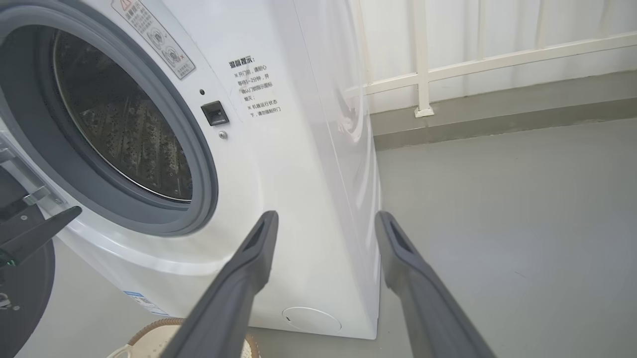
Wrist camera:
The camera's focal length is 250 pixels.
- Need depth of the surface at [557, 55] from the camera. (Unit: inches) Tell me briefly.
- About 30.6 inches.
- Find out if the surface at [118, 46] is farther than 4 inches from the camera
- Yes.
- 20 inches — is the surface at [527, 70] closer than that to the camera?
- No.
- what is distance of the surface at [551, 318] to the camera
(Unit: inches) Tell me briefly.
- Roughly 15.3 inches.
